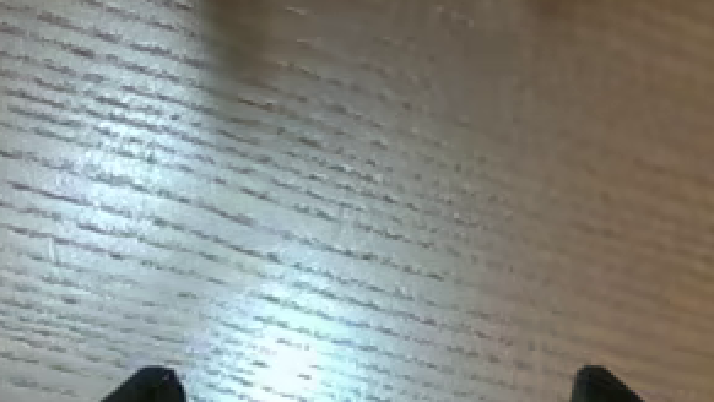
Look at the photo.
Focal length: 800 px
Prompt: How far off is the point at (626, 57) from whoever took this picture?
A) 13.8 centimetres
B) 8.2 centimetres
Response: A

Prompt: How much distance separates the camera from the point at (423, 332)?
A) 6.8 centimetres
B) 16.0 centimetres
C) 10.4 centimetres
Response: B

Prompt: What's the depth to the point at (84, 37)?
A) 21.4 centimetres
B) 13.1 centimetres
Response: B

Prompt: depth from camera for the point at (195, 192)
A) 27.3 centimetres
B) 14.4 centimetres
Response: B

Prompt: Could you estimate how far the point at (40, 221) is from the camera?
A) 29.8 centimetres
B) 14.5 centimetres
Response: B

Prompt: the depth at the point at (288, 197)?
A) 14.5 centimetres
B) 24.3 centimetres
Response: A

